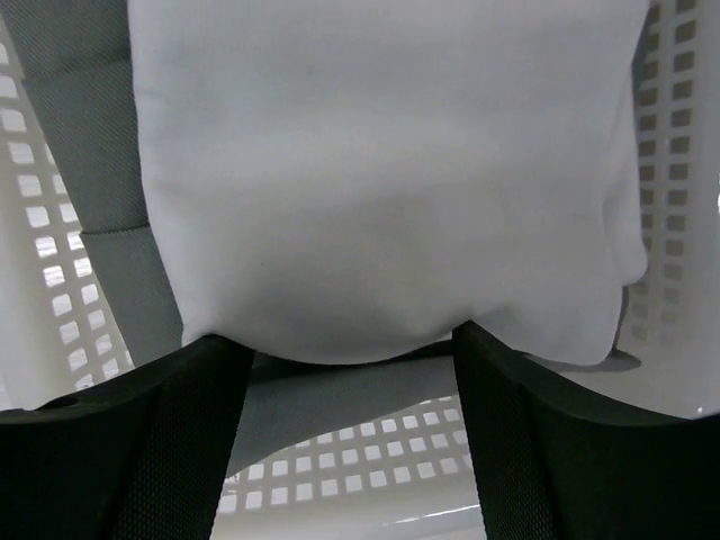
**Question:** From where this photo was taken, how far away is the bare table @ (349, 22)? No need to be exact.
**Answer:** not visible

**Question:** Where along the depth axis is the white clothing @ (383, 169), counting from the camera? No need to be exact.
**Answer:** around 12 centimeters

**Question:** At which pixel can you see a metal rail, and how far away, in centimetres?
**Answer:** metal rail not found

**Question:** At which pixel can you see the dark grey cloth, and how far away, in centimetres?
**Answer:** (327, 398), 15 centimeters

